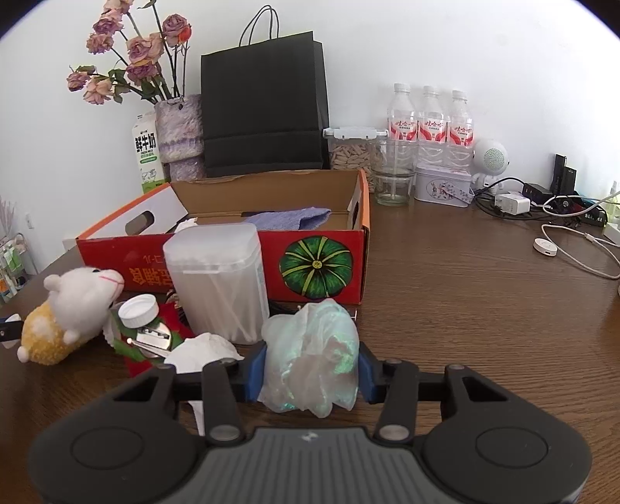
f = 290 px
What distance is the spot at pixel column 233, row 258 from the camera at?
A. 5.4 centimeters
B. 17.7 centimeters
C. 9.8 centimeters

B

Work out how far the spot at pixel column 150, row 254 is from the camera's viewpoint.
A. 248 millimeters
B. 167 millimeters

A

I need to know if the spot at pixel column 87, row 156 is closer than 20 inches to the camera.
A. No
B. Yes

A

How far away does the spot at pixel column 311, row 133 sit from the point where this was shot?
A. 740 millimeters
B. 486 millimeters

B

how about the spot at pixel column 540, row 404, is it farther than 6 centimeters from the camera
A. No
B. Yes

B

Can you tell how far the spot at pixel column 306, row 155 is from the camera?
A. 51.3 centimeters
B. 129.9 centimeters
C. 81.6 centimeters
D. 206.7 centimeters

A

